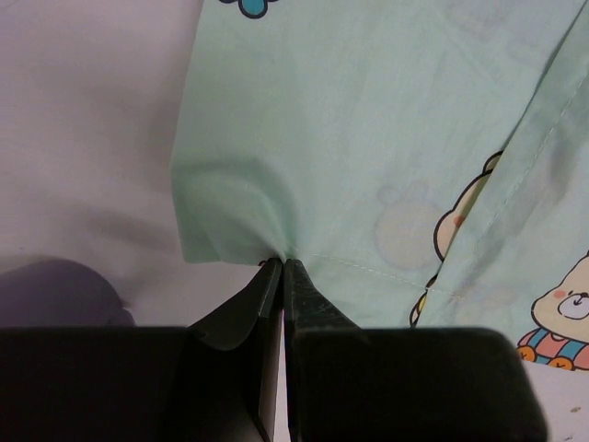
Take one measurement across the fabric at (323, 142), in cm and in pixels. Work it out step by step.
Physical span ≈ 15.0 cm
Opposite edges: (179, 123), (525, 170)
Span in pixels = √((525 - 179)² + (170 - 123)²) = 349 px
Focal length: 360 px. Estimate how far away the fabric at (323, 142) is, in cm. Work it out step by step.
Distance = focal length × physical span / span in pixels = 360 × 15.0 / 349 = 15.5 cm
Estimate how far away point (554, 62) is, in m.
0.14
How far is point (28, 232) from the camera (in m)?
0.18
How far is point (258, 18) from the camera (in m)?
0.14
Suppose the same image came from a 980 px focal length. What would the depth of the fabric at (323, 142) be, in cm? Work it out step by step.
Distance = focal length × physical span / span in pixels = 980 × 15.0 / 349 = 42.1 cm
